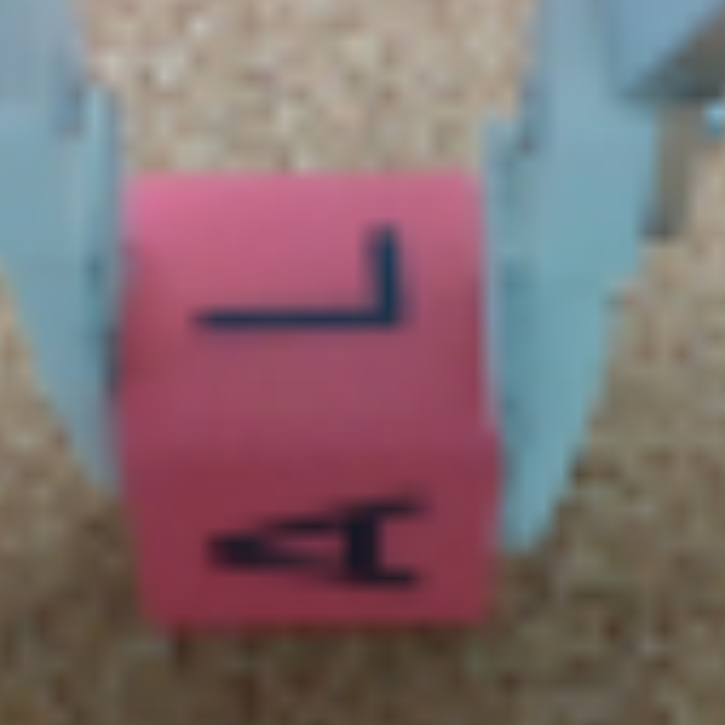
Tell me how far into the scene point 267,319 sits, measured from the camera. About 17.2 centimeters.
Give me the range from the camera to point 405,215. About 17.7 centimeters.
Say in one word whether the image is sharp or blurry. blurry
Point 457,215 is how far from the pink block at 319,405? About 2.4 centimeters.
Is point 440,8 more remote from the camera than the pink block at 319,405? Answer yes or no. Yes.
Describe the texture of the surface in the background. speckled, grainy brown and tan
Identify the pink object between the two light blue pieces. a block with letters on it
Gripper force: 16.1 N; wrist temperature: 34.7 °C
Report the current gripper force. The gripper force is 16.1 N.
